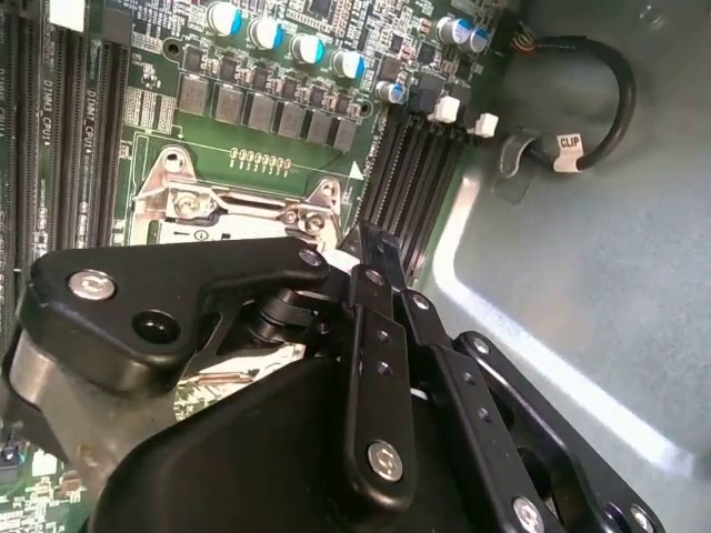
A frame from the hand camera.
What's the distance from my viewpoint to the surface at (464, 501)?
Looks like 2.7 inches.
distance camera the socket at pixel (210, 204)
It's about 5.8 inches away.
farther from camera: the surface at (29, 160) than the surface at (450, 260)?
No
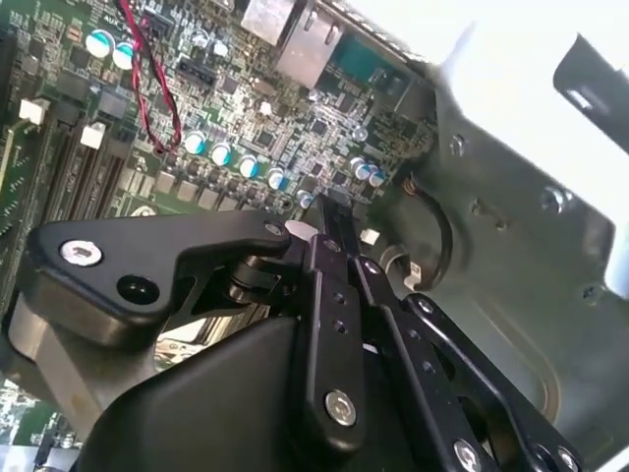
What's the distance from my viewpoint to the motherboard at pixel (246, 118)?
Looks like 7.0 inches.
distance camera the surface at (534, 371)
It's about 5.1 inches away.
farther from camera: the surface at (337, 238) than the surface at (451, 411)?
Yes
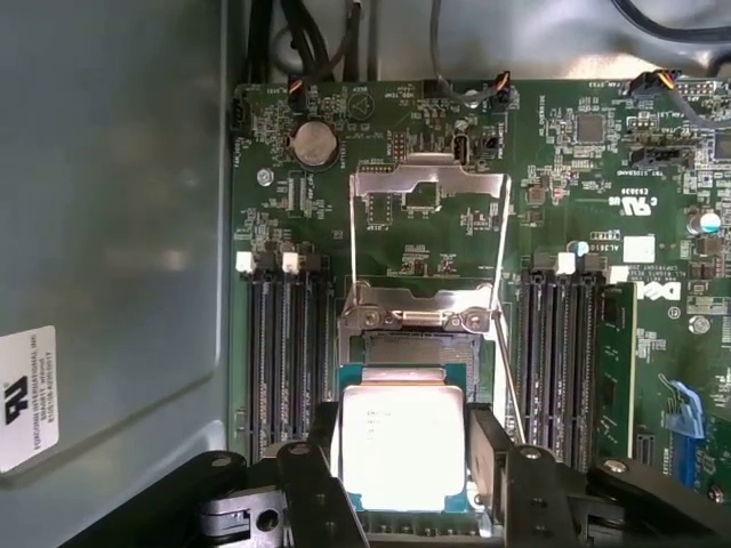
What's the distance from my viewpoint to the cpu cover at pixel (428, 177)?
Looks like 6.7 inches.
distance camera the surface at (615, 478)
It's about 3.9 inches away.
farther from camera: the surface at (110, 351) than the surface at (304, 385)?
No
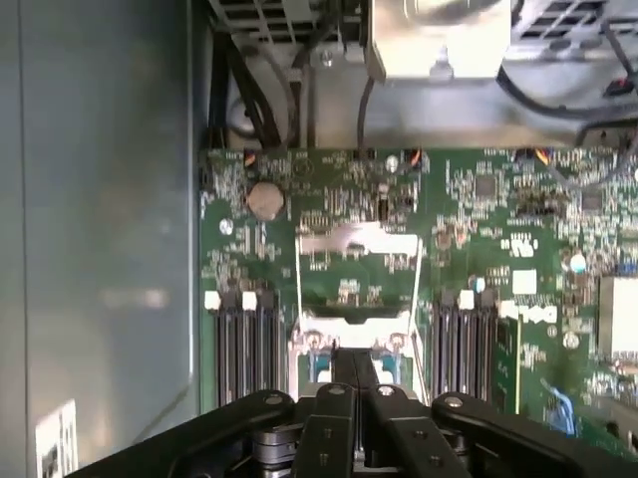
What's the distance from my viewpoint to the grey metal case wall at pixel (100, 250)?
Looks like 5.2 inches.
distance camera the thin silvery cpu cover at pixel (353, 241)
It's about 8.6 inches away.
